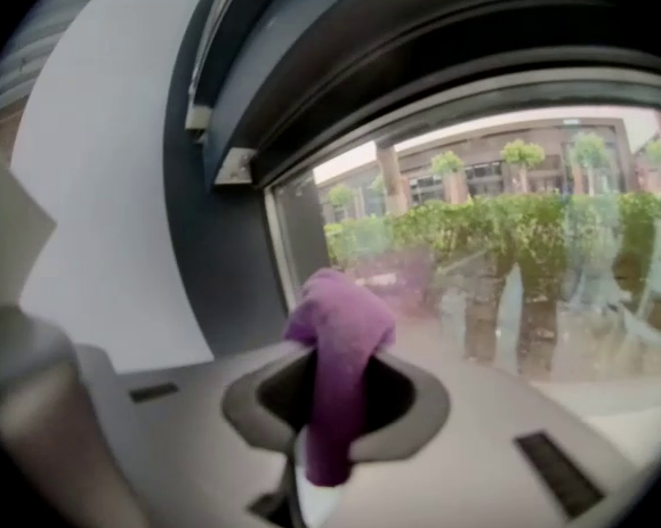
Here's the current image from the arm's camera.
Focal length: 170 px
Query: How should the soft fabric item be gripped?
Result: Pinch a fold gently and lift.
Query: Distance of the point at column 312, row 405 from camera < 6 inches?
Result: Yes
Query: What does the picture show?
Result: A gripper holds a purple cloth near a large window, with a green hedge and a building outside.
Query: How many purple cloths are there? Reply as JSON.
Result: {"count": 1}
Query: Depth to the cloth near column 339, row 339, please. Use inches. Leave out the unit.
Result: 3.3
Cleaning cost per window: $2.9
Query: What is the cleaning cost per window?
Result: $2.9 per window
